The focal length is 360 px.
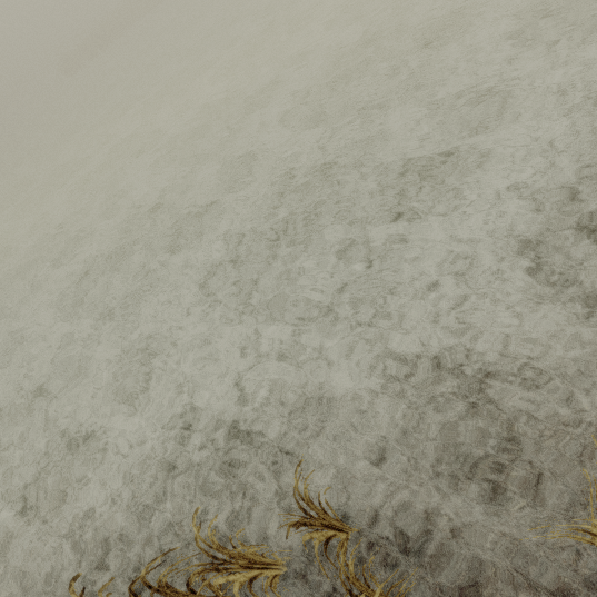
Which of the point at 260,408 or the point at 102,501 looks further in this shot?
the point at 102,501

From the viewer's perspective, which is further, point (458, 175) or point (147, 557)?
point (458, 175)

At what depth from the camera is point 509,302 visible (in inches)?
156

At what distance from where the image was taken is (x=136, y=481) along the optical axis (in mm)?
4925

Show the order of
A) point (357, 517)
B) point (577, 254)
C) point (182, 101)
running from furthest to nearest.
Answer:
point (182, 101), point (577, 254), point (357, 517)

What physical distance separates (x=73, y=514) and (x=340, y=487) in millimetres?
4016

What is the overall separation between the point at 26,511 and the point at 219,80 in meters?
14.9

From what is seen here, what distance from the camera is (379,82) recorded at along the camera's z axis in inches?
316

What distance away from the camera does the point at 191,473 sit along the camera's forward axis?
4614 millimetres

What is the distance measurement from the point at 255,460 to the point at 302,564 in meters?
1.17

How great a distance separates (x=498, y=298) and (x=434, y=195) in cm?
206

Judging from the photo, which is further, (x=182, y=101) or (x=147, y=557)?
(x=182, y=101)

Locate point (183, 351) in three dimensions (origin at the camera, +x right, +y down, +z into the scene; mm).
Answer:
(-1911, 885, 5974)

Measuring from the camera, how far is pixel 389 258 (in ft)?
16.6

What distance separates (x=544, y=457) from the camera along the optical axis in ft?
10.1

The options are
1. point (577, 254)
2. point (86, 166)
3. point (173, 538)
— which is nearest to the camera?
point (577, 254)

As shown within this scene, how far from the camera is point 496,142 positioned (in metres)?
5.35

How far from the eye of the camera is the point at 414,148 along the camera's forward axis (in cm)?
617

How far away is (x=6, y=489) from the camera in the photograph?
607 centimetres

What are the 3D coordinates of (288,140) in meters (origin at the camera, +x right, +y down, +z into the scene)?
(-0.24, -3.82, 8.50)

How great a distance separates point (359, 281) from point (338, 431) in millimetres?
2084

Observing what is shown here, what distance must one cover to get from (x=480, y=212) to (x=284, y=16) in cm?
1588
